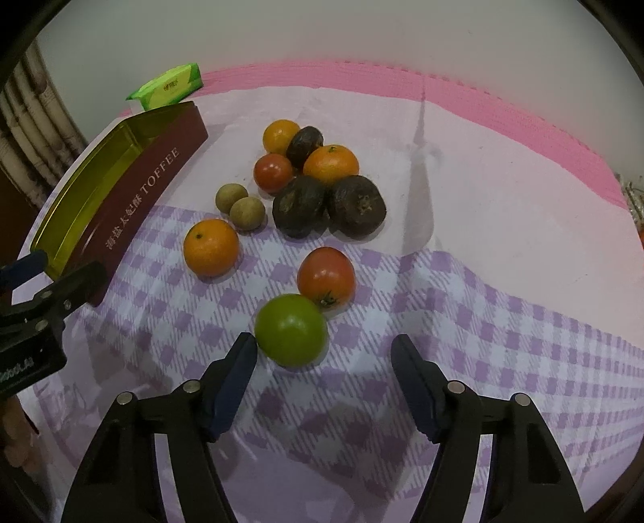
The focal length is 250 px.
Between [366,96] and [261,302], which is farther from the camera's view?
[366,96]

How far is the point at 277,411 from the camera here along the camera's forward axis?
12.0cm

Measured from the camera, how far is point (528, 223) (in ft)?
0.548

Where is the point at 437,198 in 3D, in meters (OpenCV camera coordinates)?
(0.088, -0.058, 0.171)

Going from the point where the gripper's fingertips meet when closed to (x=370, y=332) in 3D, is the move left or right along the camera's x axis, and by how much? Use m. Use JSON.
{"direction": "right", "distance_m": 0.025}

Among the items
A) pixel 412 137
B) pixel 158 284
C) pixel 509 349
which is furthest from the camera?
pixel 412 137

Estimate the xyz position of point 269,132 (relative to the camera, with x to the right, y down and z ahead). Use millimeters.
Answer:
(-47, -120, 186)

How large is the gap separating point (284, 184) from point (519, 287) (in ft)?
0.643

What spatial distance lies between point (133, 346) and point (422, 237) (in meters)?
0.217

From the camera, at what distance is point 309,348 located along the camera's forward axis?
4.34 inches

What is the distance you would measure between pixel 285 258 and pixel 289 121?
12.9 centimetres

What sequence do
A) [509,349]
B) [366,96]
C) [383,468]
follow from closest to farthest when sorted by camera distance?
[383,468] < [509,349] < [366,96]

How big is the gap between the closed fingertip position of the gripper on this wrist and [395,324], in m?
0.042

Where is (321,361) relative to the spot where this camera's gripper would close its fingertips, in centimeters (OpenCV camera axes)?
(-0.2, 1.3, 0.2)

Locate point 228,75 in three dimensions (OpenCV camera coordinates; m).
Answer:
(-0.193, -0.403, 0.356)

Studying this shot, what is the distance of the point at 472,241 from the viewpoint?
15.9 cm

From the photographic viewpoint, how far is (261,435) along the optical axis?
11.3cm

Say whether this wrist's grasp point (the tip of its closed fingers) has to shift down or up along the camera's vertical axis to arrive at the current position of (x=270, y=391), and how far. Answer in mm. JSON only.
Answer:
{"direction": "down", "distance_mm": 30}

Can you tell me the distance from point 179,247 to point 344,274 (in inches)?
5.22

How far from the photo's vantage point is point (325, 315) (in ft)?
0.471

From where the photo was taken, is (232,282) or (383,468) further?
(232,282)

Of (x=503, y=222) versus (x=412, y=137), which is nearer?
(x=503, y=222)

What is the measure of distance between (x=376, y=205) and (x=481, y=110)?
303 mm

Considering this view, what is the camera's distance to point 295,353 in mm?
109

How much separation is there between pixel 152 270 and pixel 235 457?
0.148 meters

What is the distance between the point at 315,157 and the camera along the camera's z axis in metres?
0.164

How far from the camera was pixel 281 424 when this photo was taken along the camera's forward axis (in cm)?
11.6
